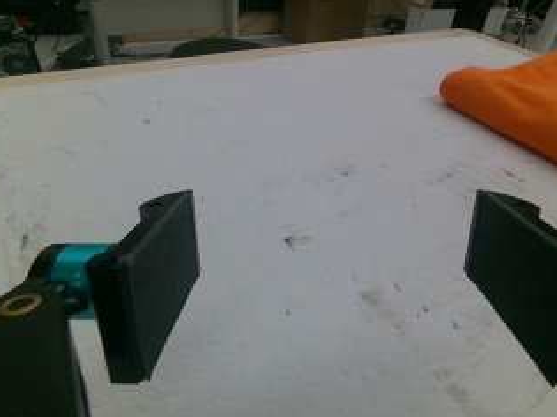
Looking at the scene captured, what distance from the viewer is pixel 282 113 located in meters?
0.31

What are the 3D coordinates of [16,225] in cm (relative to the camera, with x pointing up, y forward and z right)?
(-0.8, 19.7, -13.0)

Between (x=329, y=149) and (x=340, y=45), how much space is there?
26.0 centimetres

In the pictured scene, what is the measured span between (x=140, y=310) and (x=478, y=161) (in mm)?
277

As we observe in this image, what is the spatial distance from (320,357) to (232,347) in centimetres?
3.6

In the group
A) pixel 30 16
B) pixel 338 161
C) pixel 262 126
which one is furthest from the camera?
pixel 30 16

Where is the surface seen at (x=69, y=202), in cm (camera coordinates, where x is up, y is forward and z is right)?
(0.3, 21.4, -11.3)

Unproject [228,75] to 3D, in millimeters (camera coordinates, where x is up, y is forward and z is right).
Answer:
(126, 366, -46)

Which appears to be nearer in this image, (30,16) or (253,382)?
(253,382)

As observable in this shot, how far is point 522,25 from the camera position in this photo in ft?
7.63

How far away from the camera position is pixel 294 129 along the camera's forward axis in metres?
0.29

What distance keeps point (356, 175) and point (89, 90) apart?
0.746 feet

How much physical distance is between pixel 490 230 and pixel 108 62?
1.85 m

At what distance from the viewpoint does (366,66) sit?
41.9cm

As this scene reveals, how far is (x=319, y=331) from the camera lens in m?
0.16

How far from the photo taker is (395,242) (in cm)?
20.6

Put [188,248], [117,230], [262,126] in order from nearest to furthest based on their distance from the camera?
[188,248], [117,230], [262,126]

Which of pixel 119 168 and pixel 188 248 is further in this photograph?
pixel 119 168

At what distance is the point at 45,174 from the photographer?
0.758ft

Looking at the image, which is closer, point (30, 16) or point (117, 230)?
point (117, 230)

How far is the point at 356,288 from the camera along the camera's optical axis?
181 millimetres

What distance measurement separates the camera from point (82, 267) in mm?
80

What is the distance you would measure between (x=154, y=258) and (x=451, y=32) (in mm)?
636
